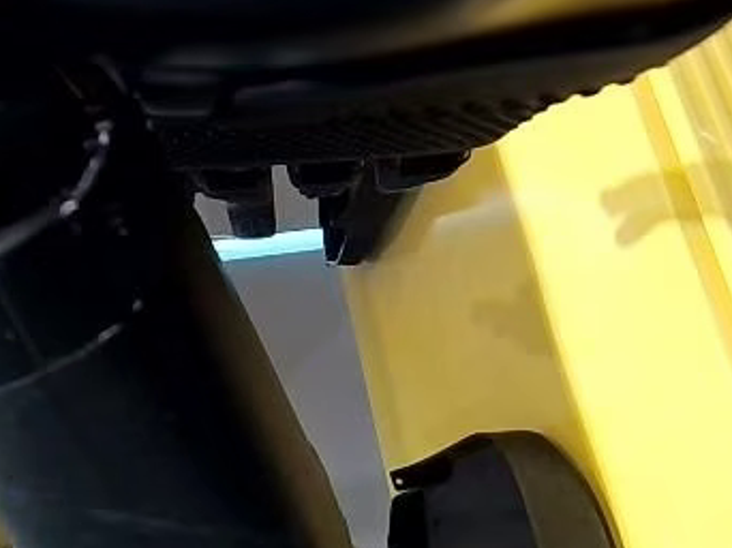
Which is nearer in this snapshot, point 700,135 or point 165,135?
point 165,135

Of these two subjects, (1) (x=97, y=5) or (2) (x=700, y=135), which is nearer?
(1) (x=97, y=5)

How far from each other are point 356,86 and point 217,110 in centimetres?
1.4

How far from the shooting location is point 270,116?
6.6 cm

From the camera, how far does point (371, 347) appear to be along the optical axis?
64.5 centimetres

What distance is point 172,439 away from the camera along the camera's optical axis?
6.1 cm

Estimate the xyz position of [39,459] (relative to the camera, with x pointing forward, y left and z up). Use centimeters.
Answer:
(5.6, 3.1, -1.7)

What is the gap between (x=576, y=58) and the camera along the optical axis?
2.58 inches

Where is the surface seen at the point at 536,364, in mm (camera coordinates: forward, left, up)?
(375, -92, -51)

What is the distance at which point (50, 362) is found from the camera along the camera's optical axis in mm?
54

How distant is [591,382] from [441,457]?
0.483 feet

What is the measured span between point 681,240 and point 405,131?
0.763 ft

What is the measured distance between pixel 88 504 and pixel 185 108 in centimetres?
4.0

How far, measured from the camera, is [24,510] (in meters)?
0.058

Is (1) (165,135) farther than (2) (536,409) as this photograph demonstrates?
No

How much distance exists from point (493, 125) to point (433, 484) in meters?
0.415

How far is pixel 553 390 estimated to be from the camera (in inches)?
14.24

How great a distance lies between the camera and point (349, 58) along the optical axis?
0.058 meters

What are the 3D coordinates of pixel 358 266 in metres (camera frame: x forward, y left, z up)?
(0.652, 0.008, 0.007)

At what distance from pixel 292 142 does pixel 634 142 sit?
252mm

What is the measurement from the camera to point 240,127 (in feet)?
0.224

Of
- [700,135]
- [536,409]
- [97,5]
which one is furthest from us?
[536,409]

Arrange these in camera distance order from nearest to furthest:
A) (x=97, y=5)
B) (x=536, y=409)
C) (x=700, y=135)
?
(x=97, y=5) < (x=700, y=135) < (x=536, y=409)
